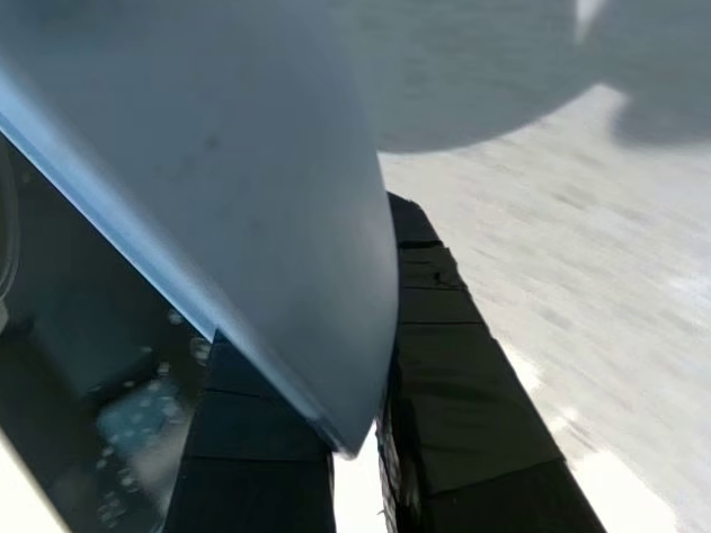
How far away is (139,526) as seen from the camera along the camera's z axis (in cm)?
41.7

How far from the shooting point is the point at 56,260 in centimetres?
36.8

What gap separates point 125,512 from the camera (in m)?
0.42

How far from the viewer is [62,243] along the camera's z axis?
36.1 centimetres
